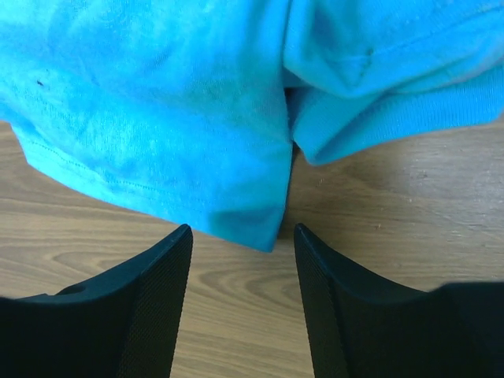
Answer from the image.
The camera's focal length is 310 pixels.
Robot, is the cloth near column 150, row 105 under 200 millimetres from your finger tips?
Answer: yes
